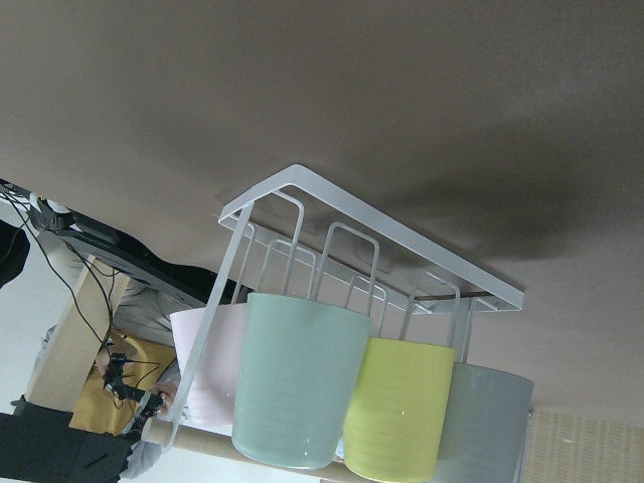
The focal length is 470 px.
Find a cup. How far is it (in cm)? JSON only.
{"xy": [303, 351], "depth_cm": 24.0}
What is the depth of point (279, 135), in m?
0.26
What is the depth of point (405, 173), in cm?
26.3
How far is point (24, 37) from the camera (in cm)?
24.2
